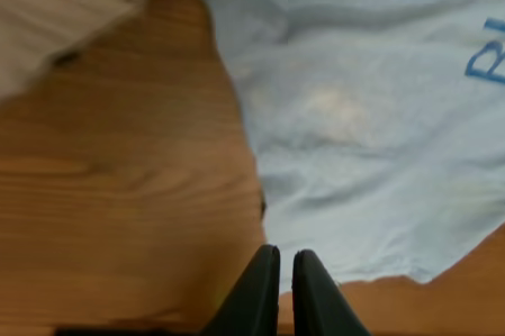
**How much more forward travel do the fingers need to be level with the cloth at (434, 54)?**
The gripper's remaining advance to be level with the cloth at (434, 54) is 144 millimeters.

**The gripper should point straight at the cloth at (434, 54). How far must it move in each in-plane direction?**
To point right at the cloth at (434, 54), I need to shift 87 millimeters to the right and 20 millimeters up.

